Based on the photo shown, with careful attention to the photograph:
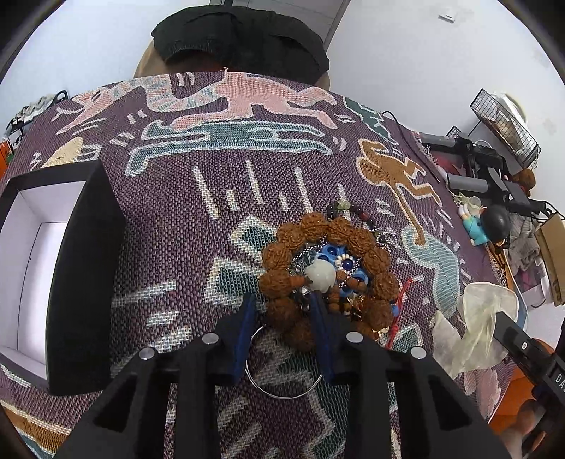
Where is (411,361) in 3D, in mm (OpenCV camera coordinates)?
(48, 44, 61)

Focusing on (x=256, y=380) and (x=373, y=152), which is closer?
(x=256, y=380)

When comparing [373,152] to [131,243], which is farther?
[373,152]

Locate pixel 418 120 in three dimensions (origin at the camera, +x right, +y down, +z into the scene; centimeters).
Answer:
(61.3, -54.9, 72.6)

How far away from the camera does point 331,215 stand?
0.18 metres

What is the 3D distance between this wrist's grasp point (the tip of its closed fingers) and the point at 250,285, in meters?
0.02

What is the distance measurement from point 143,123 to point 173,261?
0.19m

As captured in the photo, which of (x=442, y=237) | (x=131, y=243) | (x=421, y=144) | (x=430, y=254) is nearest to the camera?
(x=131, y=243)

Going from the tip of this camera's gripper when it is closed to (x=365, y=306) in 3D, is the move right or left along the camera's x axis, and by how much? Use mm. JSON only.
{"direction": "right", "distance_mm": 53}

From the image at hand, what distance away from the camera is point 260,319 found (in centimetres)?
12.7

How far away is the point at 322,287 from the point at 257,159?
0.14 metres

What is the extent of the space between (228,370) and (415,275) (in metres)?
0.19

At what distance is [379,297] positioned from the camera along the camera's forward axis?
4.88 inches

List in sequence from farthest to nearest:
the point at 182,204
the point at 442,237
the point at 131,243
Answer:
the point at 442,237, the point at 182,204, the point at 131,243

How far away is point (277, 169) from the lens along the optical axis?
19.9 cm

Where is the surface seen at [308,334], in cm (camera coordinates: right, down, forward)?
(1.5, 5.2, 11.3)

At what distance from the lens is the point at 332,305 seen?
4.88 inches

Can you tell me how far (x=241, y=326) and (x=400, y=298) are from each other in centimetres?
14.0

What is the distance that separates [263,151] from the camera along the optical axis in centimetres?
20.9

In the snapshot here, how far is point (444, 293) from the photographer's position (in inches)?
7.29

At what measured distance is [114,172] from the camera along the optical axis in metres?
0.15

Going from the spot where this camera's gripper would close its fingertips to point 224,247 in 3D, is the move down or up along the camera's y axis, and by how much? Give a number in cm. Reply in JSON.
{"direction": "up", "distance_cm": 3.1}

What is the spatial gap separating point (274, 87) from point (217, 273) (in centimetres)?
32.1

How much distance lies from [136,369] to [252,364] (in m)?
0.07

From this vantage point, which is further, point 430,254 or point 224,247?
point 430,254

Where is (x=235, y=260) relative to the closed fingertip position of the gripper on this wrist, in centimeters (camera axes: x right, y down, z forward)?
(-3.1, -2.3, 1.1)

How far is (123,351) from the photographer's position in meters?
0.09
